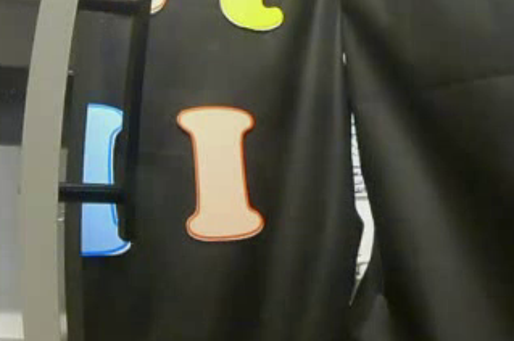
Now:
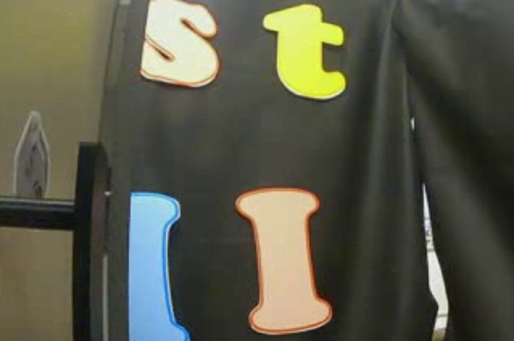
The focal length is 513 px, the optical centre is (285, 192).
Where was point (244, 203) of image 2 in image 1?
[184, 119]
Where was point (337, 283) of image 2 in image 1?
[269, 196]
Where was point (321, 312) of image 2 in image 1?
[253, 222]
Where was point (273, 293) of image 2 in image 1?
[209, 202]
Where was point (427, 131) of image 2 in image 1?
[357, 61]
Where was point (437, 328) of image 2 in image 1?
[363, 245]
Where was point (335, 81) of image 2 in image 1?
[274, 15]
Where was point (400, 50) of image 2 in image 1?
out of view
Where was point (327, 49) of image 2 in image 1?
out of view
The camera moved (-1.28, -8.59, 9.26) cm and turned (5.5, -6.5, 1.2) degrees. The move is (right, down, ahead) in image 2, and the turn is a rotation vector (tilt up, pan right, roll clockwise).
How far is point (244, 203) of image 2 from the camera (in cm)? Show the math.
Match in image 1: (184, 119)
Lens distortion: too large to triangulate
Estimated depth ≈ 93.8 cm
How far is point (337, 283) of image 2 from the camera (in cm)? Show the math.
Match in image 1: (269, 196)
Lens distortion: too large to triangulate
Estimated depth ≈ 97.0 cm
